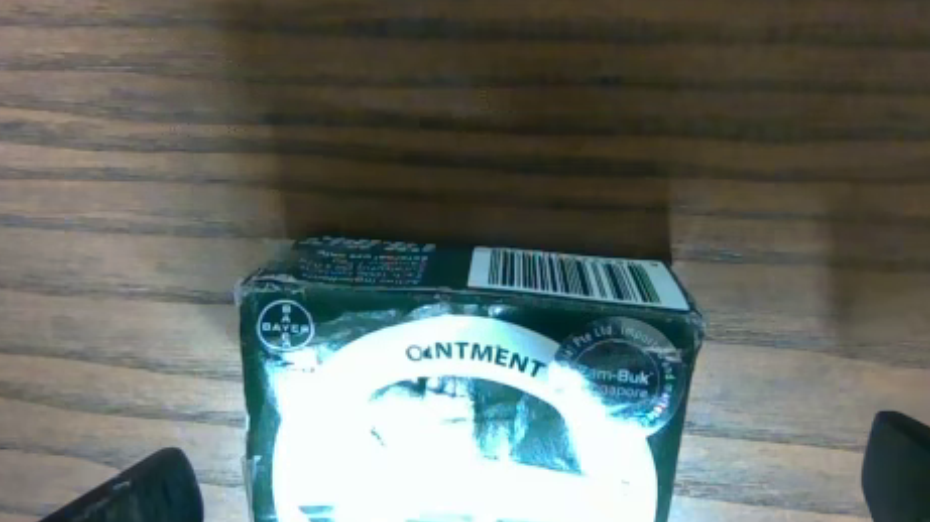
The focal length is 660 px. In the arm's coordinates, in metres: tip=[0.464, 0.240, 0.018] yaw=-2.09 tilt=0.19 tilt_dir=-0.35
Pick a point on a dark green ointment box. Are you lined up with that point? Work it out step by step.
Dark green ointment box: at (467, 434)
Going straight down, the gripper lands at: (509, 489)
Offset right in the image ~ -0.005 m
Offset up in the image ~ 0.012 m
Image right, in the arm's axes = (cos(yaw), sin(yaw)) = (cos(-2.09), sin(-2.09)) = (-0.496, -0.868)
Image up, in the arm's axes = (-sin(yaw), cos(yaw)) = (0.868, -0.496)
Move = offset right * image right + offset up * image up = -0.005 * (-0.496, -0.868) + 0.012 * (0.868, -0.496) = (0.013, -0.002) m
Goal = tip + move = (0.464, 0.240) + (0.013, -0.002) = (0.477, 0.238) m
Length of the move = sqrt(0.013**2 + (-0.002)**2) = 0.013 m
Lined up (within 0.02 m)? 0.013 < 0.02, so yes
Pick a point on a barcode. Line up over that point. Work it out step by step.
Barcode: at (567, 271)
Going straight down, the gripper lands at: (509, 489)
Offset right in the image ~ 0.008 m
Offset up in the image ~ 0.030 m
Image right, in the arm's axes = (cos(yaw), sin(yaw)) = (cos(-2.09), sin(-2.09)) = (-0.496, -0.868)
Image up, in the arm's axes = (-sin(yaw), cos(yaw)) = (0.868, -0.496)
Move = offset right * image right + offset up * image up = 0.008 * (-0.496, -0.868) + 0.030 * (0.868, -0.496) = (0.022, -0.022) m
Goal = tip + move = (0.464, 0.240) + (0.022, -0.022) = (0.486, 0.218) m
Length of the move = sqrt(0.022**2 + (-0.022)**2) = 0.031 m
Already lined up (within 0.02 m)? 0.031 >= 0.02, so no
